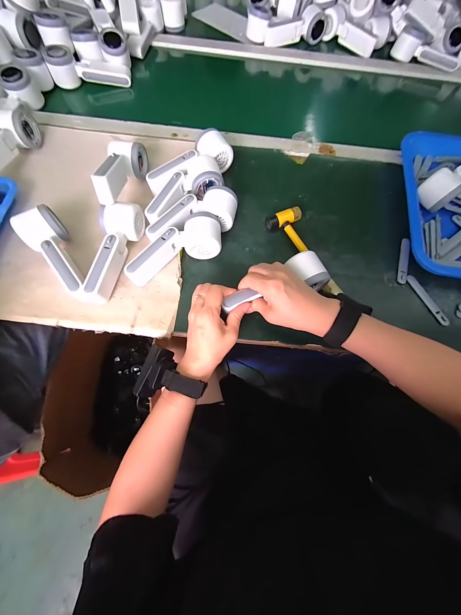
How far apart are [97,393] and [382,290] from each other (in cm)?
93.0

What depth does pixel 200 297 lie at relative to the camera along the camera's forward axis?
0.317m

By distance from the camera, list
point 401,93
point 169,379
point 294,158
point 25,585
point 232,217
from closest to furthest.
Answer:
1. point 169,379
2. point 232,217
3. point 294,158
4. point 401,93
5. point 25,585

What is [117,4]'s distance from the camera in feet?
1.862

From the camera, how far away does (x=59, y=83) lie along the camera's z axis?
534 millimetres

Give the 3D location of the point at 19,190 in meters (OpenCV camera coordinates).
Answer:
(-0.382, -0.210, 0.419)

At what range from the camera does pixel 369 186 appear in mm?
465

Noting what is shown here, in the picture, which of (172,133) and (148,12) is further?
(148,12)

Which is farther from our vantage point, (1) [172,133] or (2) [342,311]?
(1) [172,133]

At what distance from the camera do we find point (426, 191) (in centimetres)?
42.5

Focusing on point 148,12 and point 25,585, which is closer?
point 148,12

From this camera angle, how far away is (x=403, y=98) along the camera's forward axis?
0.703 meters

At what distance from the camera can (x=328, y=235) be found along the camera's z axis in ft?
1.378

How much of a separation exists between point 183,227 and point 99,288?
0.514ft

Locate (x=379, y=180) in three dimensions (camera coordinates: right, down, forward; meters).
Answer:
(0.303, -0.258, 0.472)

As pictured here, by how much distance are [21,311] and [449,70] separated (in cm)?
112.7

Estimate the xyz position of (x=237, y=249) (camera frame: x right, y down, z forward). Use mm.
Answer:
(11, -102, 410)

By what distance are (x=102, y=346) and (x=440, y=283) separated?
975 millimetres

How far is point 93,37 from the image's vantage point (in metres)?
0.526

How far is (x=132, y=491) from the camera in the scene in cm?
27.3

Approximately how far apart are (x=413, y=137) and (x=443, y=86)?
410 mm

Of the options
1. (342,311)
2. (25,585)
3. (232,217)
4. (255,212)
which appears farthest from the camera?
(25,585)

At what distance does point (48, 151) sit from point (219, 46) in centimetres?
56.6
